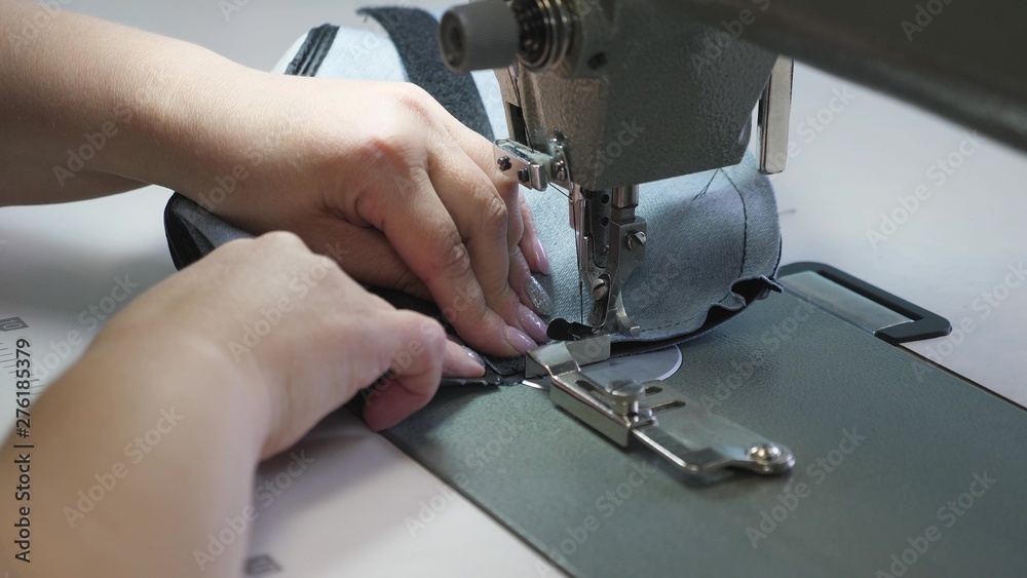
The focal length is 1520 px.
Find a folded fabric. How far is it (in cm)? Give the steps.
Location: (679, 209)
Edges: (280, 70), (773, 283)
Apparent size = sqrt((773 - 280)**2 + (283 - 70)**2) = 537 px
Real size ~ 18.0 cm
Distance from the camera = focal length * real size / apparent size = 1520 * 18.0 / 537 = 50.9 cm
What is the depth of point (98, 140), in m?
0.490
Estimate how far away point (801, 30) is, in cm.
34.5
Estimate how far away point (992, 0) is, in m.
0.386
